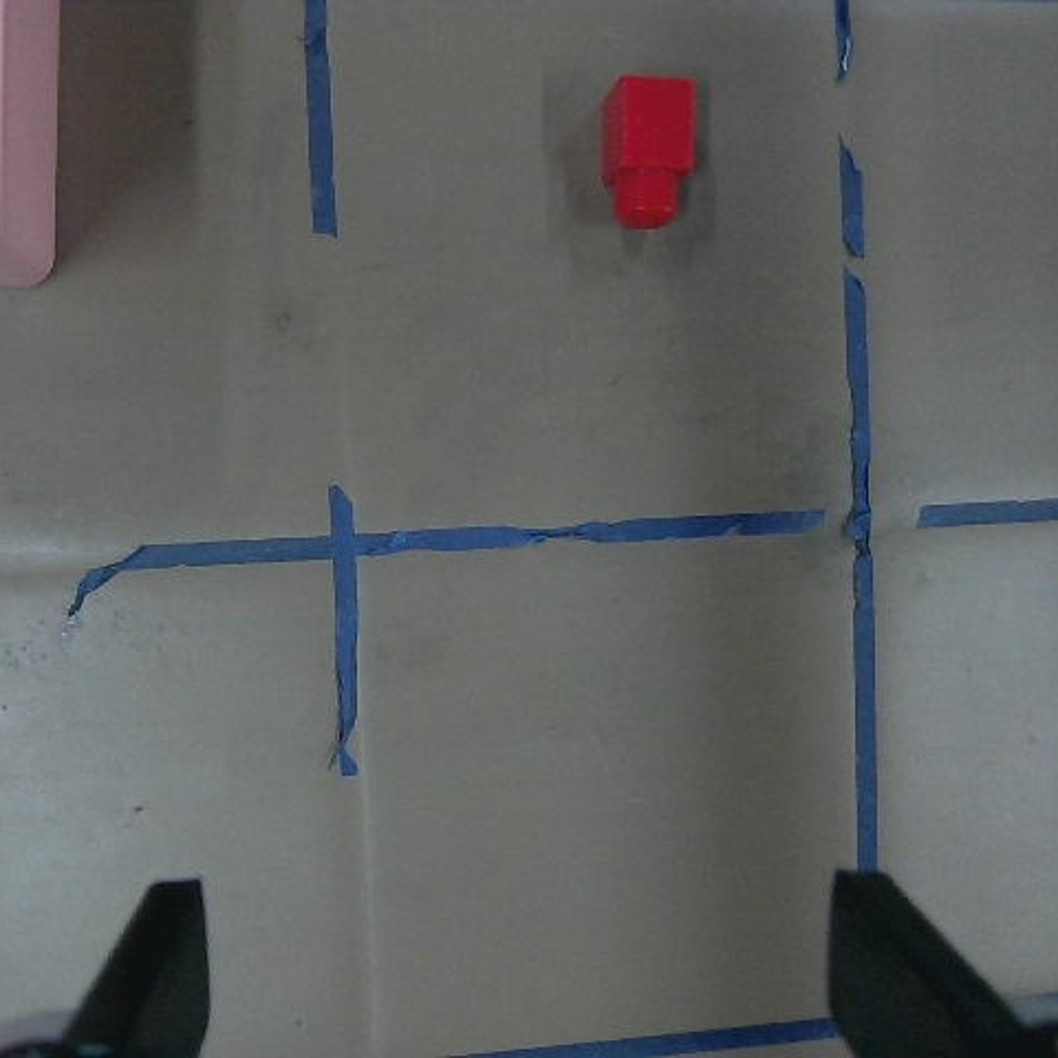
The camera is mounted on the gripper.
How far does the red block extend at its longest? Measure in centimeters. 5.9
How wide do my fingers need to spread to hold the red block? Measure in centimeters. 3.7
